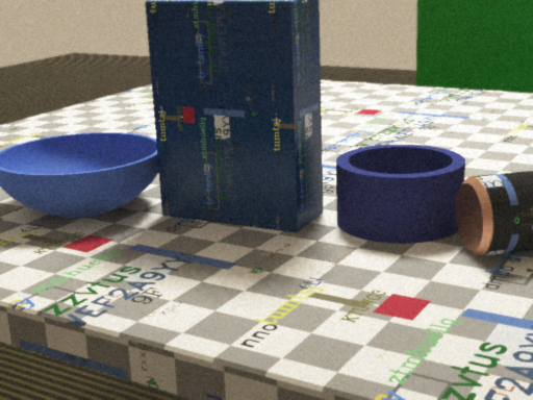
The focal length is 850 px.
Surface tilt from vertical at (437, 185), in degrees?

0 deg

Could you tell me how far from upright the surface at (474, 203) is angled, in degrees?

1 deg

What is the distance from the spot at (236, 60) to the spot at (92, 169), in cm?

20.7 centimeters

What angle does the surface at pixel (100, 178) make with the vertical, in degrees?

6 deg

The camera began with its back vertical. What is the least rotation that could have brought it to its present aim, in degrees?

18 deg

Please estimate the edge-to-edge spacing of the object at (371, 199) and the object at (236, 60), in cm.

1.4 centimeters

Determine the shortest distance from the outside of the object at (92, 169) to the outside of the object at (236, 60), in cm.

0.6 centimeters

